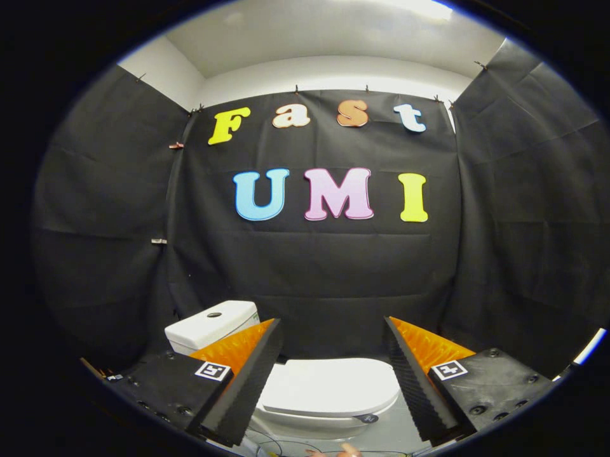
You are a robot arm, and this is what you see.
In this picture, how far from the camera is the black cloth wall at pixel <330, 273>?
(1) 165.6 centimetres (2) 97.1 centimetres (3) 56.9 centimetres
2
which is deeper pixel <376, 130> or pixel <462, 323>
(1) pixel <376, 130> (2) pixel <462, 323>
1
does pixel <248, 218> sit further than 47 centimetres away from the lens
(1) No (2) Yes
2
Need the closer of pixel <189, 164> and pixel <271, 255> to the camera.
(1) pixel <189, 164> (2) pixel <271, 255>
2
